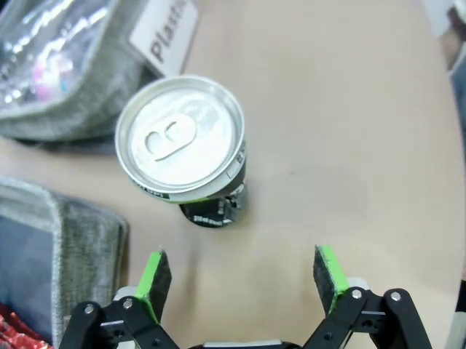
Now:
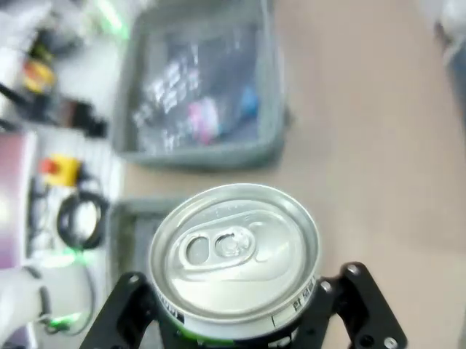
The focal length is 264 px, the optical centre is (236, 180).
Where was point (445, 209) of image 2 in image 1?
[412, 269]
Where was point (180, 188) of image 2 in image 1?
[26, 171]
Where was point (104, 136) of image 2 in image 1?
hidden
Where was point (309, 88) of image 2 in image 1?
[212, 54]
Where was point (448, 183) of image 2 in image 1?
[425, 227]
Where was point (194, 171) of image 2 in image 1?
[43, 152]
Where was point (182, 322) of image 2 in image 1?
on the gripper
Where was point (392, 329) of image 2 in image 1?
on the gripper
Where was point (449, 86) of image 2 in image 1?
[442, 82]
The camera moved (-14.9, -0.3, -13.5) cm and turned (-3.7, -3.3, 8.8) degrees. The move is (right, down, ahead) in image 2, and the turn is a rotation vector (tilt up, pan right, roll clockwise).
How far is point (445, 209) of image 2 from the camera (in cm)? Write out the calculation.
In image 1: (412, 269)
Lens distortion: too large to triangulate
Estimated depth ~ 32.5 cm
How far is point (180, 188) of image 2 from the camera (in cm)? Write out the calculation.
In image 1: (26, 171)
Lens distortion: too large to triangulate
Estimated depth ~ 39.1 cm
